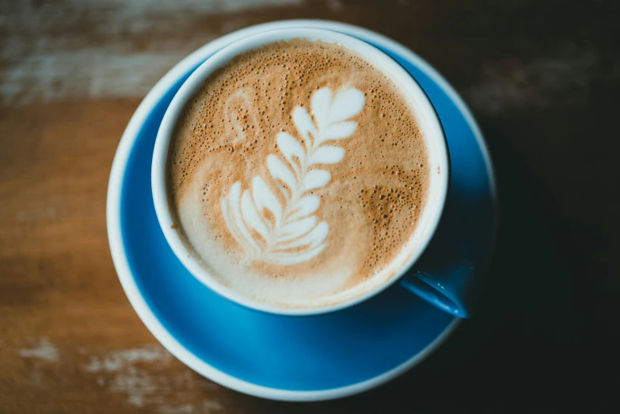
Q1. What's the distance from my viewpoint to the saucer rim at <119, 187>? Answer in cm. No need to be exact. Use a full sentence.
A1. Measured from the camera, the saucer rim at <119, 187> is 26 centimeters away.

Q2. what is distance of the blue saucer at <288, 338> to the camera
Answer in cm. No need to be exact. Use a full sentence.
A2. From where the picture was taken, the blue saucer at <288, 338> is about 25 centimeters away.

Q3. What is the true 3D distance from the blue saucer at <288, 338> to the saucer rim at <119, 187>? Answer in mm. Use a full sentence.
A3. The saucer rim at <119, 187> lies at a distance from the blue saucer at <288, 338> of about 88 millimeters.

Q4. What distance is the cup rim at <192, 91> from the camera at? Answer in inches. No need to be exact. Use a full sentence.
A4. Measured from the camera, the cup rim at <192, 91> is 9 inches away.

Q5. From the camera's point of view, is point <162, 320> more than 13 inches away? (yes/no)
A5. no

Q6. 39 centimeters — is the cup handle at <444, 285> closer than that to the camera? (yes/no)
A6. yes

